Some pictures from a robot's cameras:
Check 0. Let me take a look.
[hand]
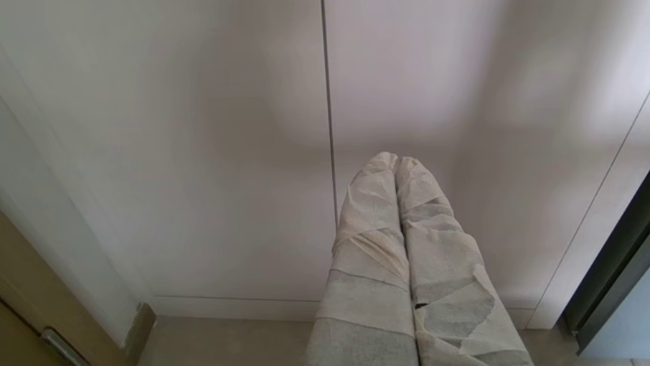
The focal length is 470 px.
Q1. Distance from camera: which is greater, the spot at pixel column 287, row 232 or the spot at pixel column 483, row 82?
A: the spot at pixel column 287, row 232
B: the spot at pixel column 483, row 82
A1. A

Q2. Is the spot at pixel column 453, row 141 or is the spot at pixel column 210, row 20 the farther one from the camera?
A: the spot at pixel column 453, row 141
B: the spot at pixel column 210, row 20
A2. A

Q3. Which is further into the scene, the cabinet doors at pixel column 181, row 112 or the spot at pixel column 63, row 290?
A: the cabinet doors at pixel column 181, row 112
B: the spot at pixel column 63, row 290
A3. B

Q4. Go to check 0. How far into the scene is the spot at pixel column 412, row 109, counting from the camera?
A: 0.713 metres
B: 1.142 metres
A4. A

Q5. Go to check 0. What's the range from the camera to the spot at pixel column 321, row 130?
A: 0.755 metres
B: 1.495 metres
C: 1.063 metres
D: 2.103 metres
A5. A

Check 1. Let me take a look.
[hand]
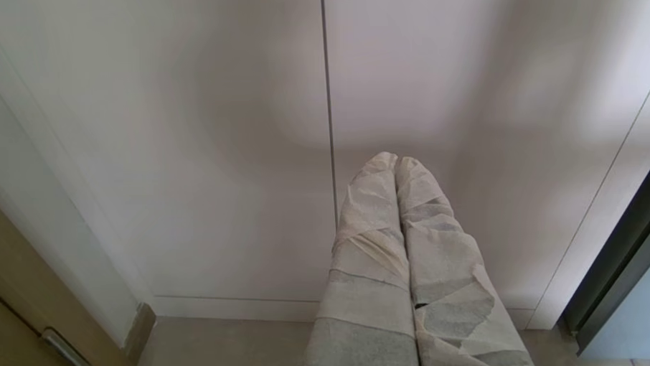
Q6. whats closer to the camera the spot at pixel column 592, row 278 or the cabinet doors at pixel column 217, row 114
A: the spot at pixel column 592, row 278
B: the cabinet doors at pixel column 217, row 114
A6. B

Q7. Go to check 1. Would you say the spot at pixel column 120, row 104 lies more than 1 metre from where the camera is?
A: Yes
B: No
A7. B

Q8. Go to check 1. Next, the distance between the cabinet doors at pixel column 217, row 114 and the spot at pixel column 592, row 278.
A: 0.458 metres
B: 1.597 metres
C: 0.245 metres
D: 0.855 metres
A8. D

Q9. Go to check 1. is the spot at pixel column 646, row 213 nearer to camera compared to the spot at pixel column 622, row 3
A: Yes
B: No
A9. B

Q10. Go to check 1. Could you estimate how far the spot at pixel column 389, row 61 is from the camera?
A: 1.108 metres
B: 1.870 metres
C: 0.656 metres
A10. C

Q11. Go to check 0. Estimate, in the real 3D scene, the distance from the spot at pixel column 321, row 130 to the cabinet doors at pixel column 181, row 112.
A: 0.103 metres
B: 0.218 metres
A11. B

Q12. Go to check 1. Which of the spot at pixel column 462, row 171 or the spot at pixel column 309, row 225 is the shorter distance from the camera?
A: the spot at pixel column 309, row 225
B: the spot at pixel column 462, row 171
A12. B

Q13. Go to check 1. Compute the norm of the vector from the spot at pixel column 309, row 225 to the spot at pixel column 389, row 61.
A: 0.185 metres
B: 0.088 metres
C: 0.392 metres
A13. C

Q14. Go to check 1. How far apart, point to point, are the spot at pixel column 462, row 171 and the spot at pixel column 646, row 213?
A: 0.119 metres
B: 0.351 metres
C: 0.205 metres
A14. B

